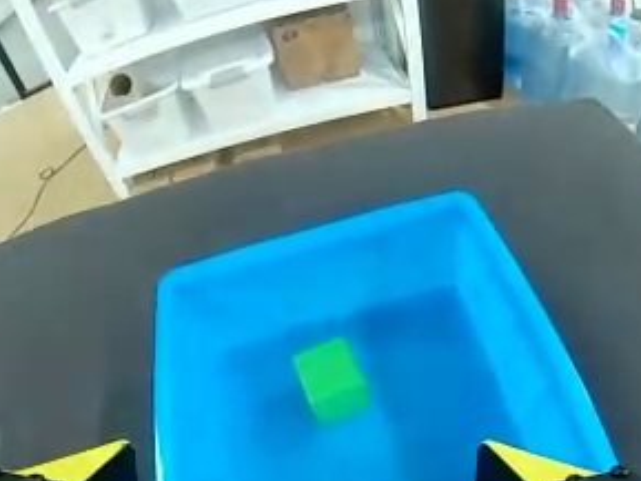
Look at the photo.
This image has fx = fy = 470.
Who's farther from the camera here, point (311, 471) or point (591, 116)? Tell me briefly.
point (591, 116)
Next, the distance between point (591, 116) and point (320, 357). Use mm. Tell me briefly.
Best guess: 340 mm.
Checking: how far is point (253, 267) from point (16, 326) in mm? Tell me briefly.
257 mm or so.
